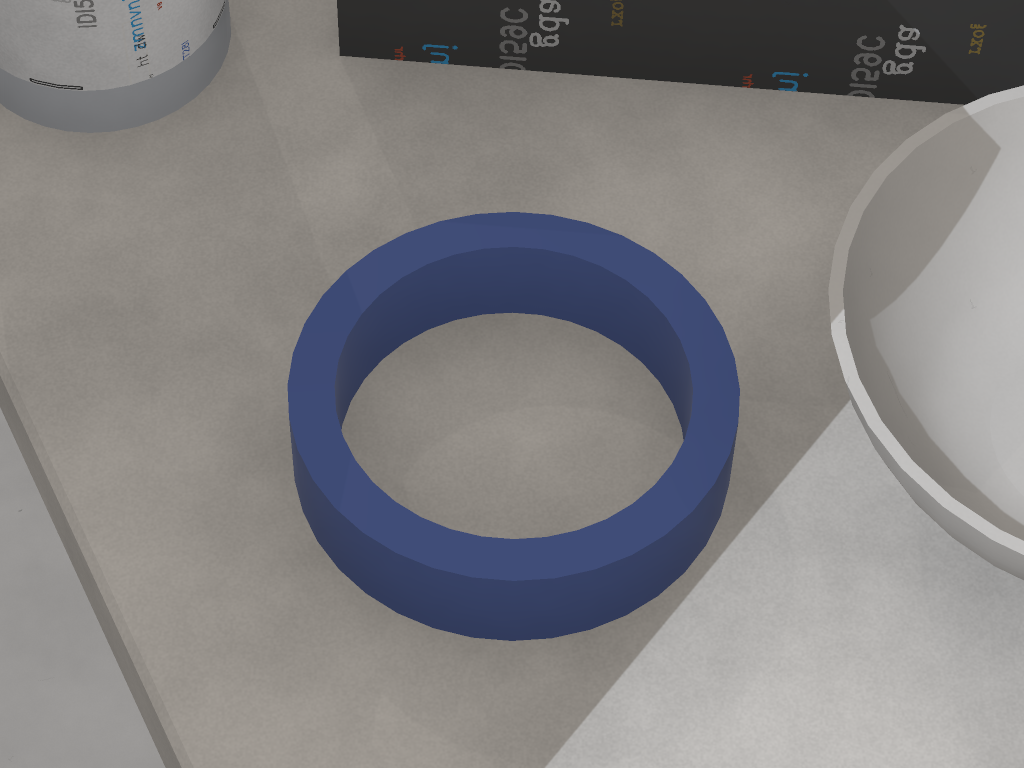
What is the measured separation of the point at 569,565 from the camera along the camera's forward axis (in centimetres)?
54.4

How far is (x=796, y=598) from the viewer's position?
568mm

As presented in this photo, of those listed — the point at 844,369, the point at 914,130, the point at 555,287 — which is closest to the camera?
the point at 844,369

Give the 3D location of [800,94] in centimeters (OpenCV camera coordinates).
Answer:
(7.0, -7.0, 65.1)

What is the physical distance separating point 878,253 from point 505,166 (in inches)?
3.98

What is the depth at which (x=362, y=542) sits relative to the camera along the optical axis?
1.809ft

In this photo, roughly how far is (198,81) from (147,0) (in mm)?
38

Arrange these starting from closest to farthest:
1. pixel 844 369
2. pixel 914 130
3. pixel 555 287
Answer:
pixel 844 369, pixel 555 287, pixel 914 130

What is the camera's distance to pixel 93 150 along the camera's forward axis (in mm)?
637

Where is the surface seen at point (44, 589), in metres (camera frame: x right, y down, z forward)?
(-0.284, 0.125, 1.632)

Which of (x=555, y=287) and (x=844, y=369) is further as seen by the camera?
(x=555, y=287)

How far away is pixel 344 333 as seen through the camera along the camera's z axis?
57.7 cm

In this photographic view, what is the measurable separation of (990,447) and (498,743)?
0.13 m

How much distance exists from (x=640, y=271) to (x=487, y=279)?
36mm

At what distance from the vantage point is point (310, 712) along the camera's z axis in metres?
0.55

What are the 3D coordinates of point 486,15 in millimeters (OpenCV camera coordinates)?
(-6, -88, 639)

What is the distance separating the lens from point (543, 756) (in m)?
0.55

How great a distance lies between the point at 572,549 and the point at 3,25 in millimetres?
187

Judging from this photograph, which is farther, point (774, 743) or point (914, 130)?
point (914, 130)

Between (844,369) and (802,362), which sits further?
(802,362)

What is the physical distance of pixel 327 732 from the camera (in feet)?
1.80

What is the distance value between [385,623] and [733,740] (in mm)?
77

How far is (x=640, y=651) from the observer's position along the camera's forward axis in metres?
0.56
